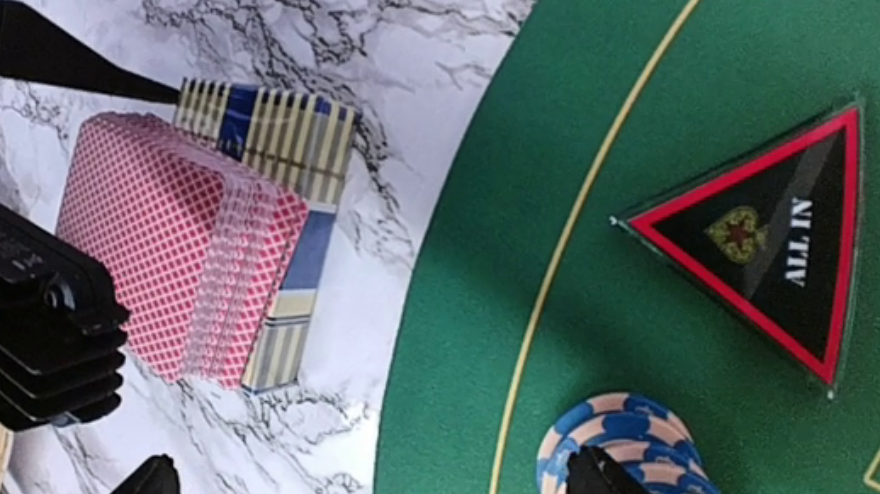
**To set a cup down as far from the blue-and-yellow striped card box near (x=291, y=136) as possible, which side of the image should it go on, left or right?**
Right.

**Pulling the green felt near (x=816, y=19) toward the side edge of the photo it's closest to: right or left?**
Right.

